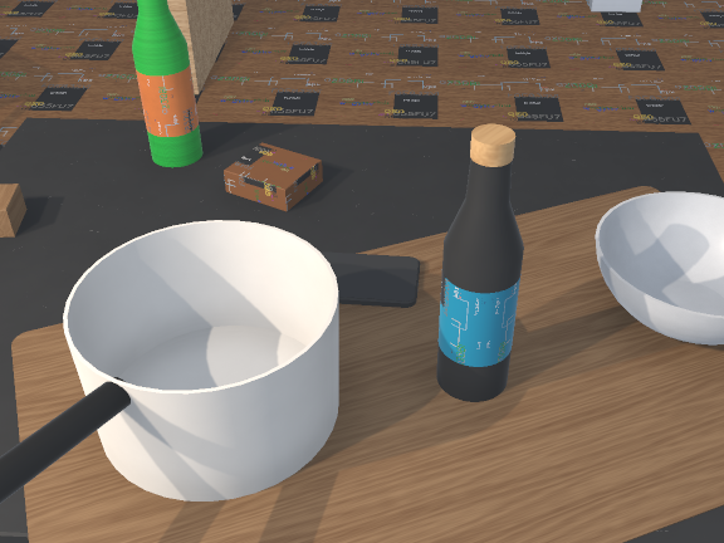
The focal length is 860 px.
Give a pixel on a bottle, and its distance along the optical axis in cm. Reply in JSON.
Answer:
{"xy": [480, 274], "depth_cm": 62.6}

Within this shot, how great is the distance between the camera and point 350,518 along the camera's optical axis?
24.34 inches

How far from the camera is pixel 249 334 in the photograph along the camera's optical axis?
0.770 metres

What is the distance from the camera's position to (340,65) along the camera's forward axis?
271.2 cm

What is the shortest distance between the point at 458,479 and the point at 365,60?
2253 mm

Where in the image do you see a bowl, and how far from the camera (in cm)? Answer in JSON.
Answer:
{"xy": [690, 265], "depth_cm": 83.1}

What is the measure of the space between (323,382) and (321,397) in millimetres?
13

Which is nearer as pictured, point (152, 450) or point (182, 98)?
point (152, 450)

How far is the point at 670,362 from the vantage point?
74.0 centimetres

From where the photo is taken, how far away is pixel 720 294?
806 mm

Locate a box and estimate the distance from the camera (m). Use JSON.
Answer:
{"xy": [273, 176], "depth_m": 0.939}

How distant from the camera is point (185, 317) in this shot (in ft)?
2.504

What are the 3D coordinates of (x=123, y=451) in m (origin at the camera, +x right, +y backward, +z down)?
(-0.172, -0.623, 0.130)

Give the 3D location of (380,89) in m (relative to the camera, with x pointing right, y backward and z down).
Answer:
(0.054, -2.575, -0.543)

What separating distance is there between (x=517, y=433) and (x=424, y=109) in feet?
6.184

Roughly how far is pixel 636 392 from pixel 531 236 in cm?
23.1

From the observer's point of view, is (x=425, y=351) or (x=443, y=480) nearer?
(x=443, y=480)

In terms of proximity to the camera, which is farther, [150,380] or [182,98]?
[182,98]

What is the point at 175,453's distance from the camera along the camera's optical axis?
598 millimetres

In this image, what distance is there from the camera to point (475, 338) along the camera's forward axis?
0.664 metres
